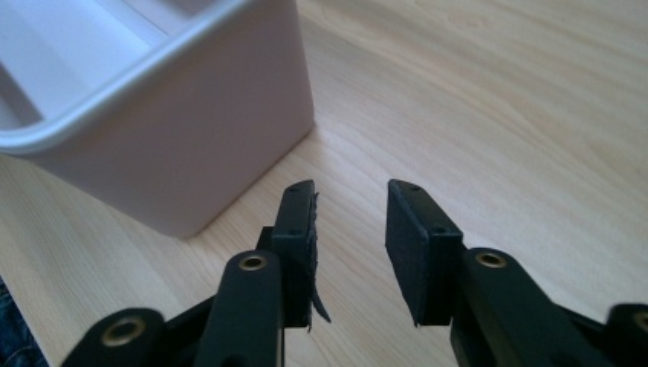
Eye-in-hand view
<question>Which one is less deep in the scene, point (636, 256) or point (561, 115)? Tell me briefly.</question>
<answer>Closer: point (636, 256)</answer>
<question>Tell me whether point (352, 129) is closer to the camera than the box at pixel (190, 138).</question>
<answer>no</answer>
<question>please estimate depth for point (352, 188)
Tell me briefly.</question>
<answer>The camera is 24.2 cm from point (352, 188).</answer>
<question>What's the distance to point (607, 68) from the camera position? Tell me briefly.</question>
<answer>The depth is 26.5 cm.</answer>
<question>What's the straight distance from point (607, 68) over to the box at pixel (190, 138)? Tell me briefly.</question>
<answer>Around 31.9 cm.</answer>
